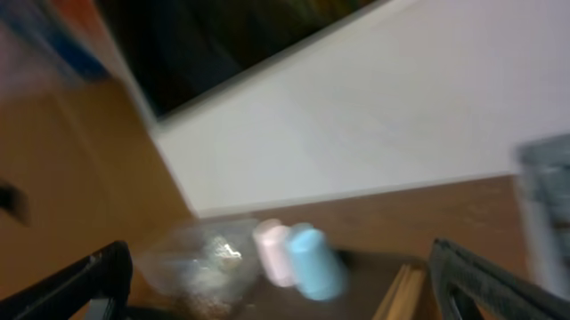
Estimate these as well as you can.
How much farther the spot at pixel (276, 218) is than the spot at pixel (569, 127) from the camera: thirty-six centimetres.
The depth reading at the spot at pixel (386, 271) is forty-two centimetres.
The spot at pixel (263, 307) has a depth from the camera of forty-seven centimetres.
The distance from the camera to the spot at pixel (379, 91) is fifty-nine centimetres.
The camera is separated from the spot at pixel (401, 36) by fifty-four centimetres.
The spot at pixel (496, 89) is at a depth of forty-nine centimetres.
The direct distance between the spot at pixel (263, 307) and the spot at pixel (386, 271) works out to twenty-one centimetres.
